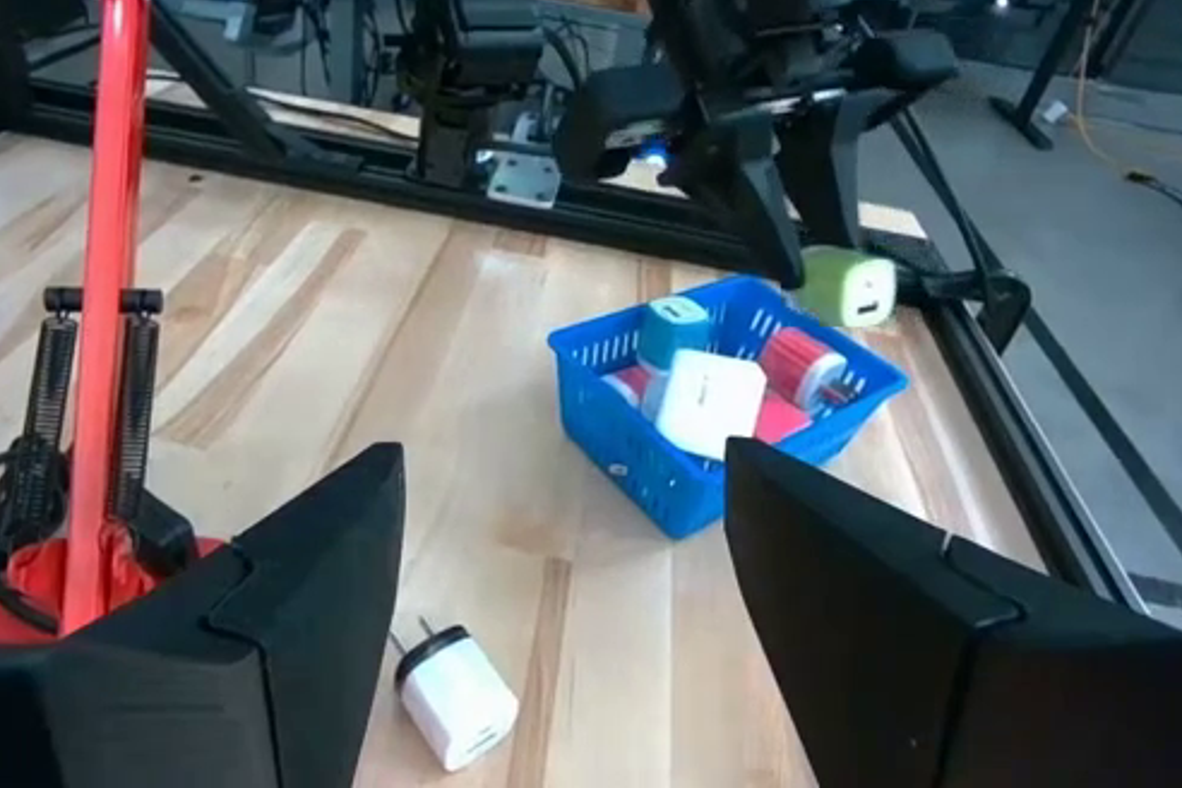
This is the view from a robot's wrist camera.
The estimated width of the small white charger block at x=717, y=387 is 3.9 centimetres.
